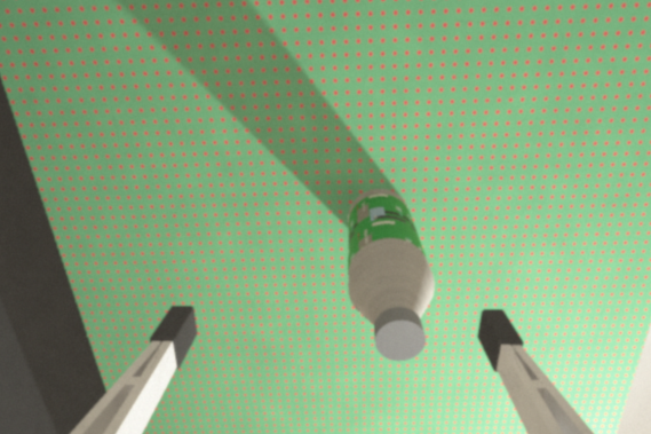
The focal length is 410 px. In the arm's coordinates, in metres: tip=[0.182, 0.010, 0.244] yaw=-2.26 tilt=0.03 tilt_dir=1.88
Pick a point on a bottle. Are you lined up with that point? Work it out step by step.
Bottle: pixel (388, 273)
Going straight down, the gripper lands at: (345, 136)
Gap right in the picture ≈ 0.031 m
Gap up in the picture ≈ -0.060 m
Picture right, in the arm's axes = (cos(yaw), sin(yaw)) = (cos(-2.26), sin(-2.26)) = (-0.636, -0.772)
Picture up, in the arm's axes = (-sin(yaw), cos(yaw)) = (0.772, -0.636)
Move = gap right × picture right + gap up × picture up = 0.031 × (-0.636, -0.772) + (-0.060) × (0.772, -0.636) = (-0.066, 0.014) m
New position = tip + move = (0.182, 0.010) + (-0.066, 0.014) = (0.116, 0.024) m
Length of the move = √((-0.066)² + 0.014²) = 0.067 m
Lined up (within 0.02 m)? 0.067 ≥ 0.02, so no
